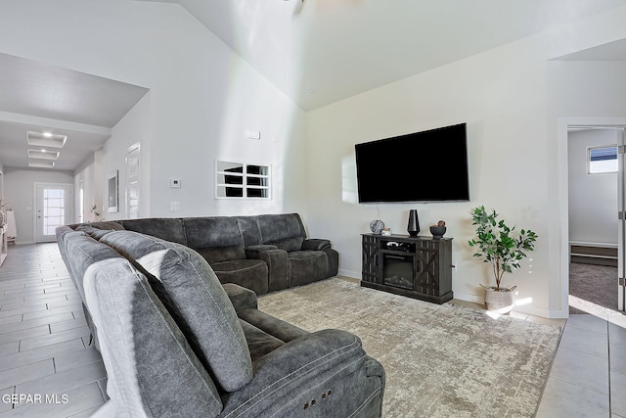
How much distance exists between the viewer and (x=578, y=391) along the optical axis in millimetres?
1936

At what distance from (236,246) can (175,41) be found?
3.02 meters

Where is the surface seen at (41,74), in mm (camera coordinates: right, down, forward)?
(-3265, -1612, 3715)

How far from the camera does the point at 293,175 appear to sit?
5770mm

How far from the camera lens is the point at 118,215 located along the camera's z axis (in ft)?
18.3

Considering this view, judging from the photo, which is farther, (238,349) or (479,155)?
(479,155)

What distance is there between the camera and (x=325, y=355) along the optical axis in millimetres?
1128

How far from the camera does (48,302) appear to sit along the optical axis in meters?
3.67

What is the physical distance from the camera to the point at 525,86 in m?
3.33

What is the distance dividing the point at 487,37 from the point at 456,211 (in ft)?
6.48

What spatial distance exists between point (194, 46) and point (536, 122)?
4542mm

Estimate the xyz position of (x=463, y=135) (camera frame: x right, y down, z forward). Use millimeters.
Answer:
(1757, -858, 3613)

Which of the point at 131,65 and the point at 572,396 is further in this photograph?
the point at 131,65

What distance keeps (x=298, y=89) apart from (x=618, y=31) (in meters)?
3.93

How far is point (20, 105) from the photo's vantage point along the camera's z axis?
4676 millimetres

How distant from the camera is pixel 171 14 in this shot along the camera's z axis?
4.30 meters

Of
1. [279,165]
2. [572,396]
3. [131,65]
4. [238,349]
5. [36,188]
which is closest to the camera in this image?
[238,349]

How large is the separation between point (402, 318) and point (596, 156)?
19.2ft

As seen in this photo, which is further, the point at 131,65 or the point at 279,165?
the point at 279,165

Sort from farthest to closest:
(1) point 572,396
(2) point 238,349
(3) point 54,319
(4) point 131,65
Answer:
(4) point 131,65, (3) point 54,319, (1) point 572,396, (2) point 238,349

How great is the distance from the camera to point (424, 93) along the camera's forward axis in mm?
4125

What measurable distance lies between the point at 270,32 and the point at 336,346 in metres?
4.33

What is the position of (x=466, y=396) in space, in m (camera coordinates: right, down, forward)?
(0.92, 1.13, 1.86)
